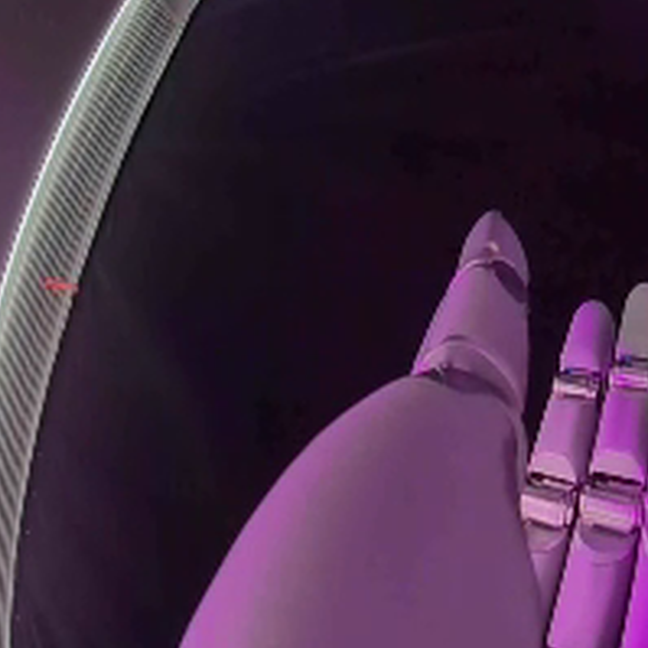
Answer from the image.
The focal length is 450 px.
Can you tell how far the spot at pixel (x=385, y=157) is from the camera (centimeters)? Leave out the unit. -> 68.4
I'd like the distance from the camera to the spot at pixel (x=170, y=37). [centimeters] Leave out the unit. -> 129.1
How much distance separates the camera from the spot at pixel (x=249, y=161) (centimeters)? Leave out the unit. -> 87.5
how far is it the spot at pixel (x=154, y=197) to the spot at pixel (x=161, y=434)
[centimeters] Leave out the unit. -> 48.7
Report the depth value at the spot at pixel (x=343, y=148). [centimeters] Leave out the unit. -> 74.3
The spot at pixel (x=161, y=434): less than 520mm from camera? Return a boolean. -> False
